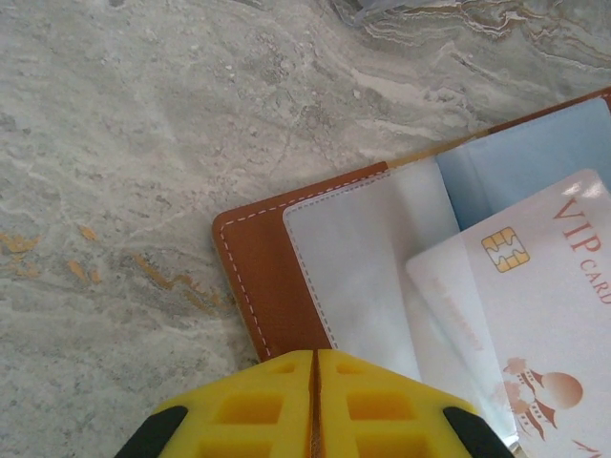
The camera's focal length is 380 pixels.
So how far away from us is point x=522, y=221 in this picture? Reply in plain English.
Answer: Seen from the camera, point x=522, y=221 lies at a depth of 112 mm.
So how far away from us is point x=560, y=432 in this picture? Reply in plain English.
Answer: Seen from the camera, point x=560, y=432 lies at a depth of 109 mm.
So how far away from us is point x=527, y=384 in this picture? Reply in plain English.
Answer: Seen from the camera, point x=527, y=384 lies at a depth of 110 mm.
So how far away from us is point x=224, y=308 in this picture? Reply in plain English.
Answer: Seen from the camera, point x=224, y=308 lies at a depth of 101 mm.
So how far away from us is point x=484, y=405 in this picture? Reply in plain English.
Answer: Seen from the camera, point x=484, y=405 lies at a depth of 113 mm.
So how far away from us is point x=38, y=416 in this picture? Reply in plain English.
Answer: Seen from the camera, point x=38, y=416 lies at a depth of 85 mm.
